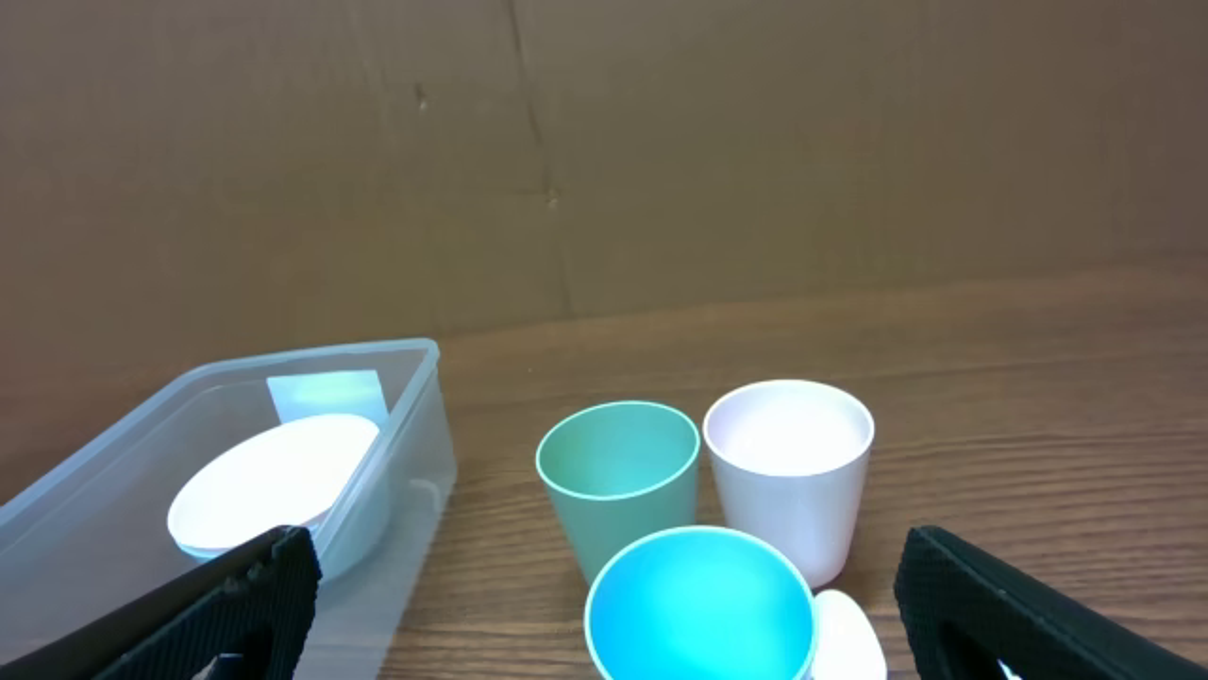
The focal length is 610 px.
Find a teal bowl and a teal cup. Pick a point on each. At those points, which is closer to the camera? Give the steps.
Teal bowl: at (699, 614), depth ~ 24.2 cm
Teal cup: at (618, 452), depth ~ 33.1 cm
Depths: 24.2 < 33.1
Closer: teal bowl
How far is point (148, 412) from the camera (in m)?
0.373
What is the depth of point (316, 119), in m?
0.571
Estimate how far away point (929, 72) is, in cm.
50.9
